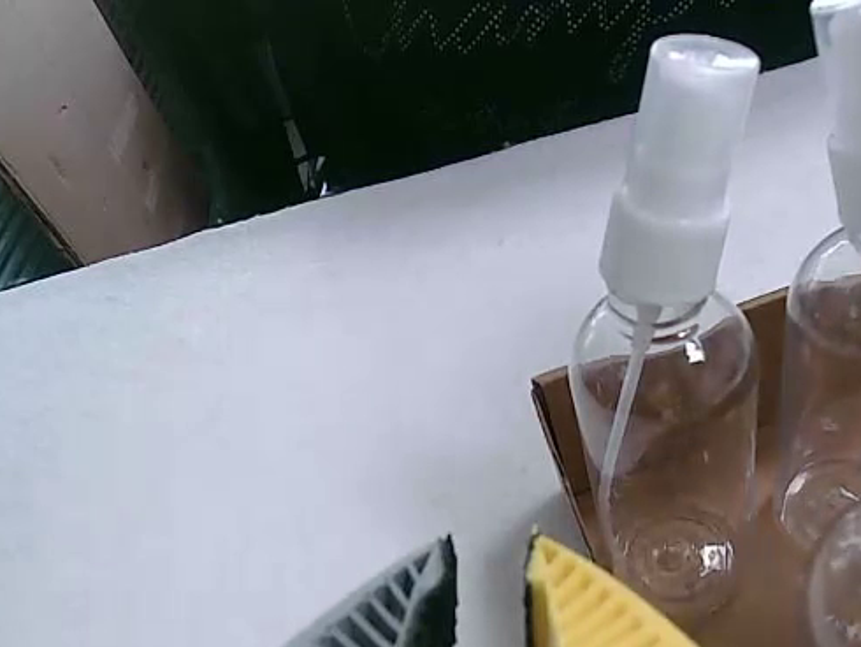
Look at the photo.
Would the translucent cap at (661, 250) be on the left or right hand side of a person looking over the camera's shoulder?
Right
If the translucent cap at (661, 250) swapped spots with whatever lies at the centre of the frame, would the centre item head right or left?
Right
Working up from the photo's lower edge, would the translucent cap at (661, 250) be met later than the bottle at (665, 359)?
Yes
